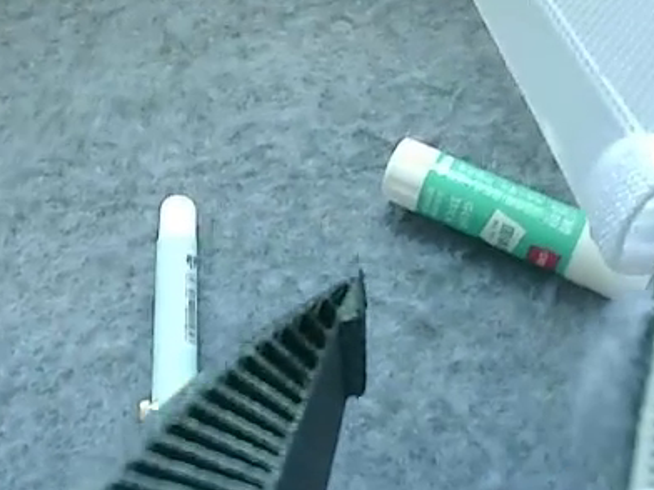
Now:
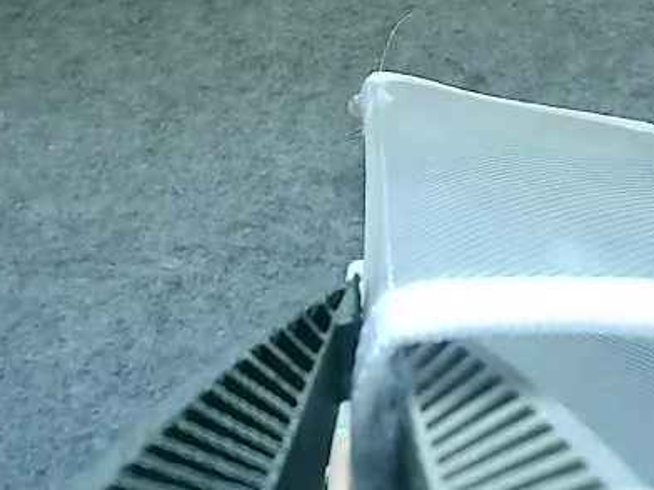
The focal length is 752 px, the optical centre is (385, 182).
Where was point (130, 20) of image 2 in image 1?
out of view
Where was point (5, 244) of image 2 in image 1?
out of view
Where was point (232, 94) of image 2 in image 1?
[11, 23]
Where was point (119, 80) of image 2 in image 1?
out of view
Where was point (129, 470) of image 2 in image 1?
on the gripper
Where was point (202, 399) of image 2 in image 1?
on the gripper
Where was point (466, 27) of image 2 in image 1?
out of view
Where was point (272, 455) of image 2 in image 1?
on the gripper
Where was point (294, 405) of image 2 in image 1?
on the gripper
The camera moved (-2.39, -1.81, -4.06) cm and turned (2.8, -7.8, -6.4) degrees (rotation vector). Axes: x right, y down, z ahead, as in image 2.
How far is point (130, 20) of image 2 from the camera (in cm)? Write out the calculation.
Same point in image 1: out of view, so can't triangulate
Depth by eye: about 37.7 cm
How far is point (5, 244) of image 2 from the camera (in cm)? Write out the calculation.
Same point in image 1: out of view, so can't triangulate
Depth by eye: about 31.0 cm
